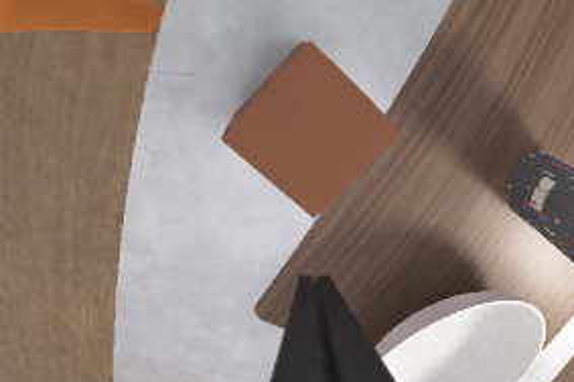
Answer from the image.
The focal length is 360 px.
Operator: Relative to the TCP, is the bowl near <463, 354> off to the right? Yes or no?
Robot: Yes.
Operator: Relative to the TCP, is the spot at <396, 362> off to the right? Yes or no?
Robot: Yes.
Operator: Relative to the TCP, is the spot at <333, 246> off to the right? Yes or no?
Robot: Yes.
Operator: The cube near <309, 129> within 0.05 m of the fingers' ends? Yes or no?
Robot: No.
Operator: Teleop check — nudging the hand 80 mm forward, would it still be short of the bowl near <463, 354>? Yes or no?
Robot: Yes.
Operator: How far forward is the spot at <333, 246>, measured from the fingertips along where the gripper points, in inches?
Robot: 6 in.
